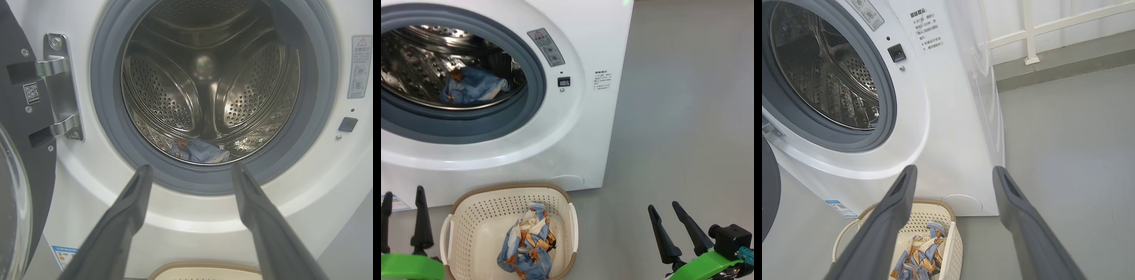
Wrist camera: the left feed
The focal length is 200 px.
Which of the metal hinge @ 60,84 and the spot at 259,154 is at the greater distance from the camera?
spot at 259,154
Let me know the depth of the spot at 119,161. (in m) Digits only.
0.328
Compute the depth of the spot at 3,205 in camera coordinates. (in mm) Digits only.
161
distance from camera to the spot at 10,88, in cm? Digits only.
19.0
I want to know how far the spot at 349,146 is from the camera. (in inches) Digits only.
11.8
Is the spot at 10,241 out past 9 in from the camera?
No.
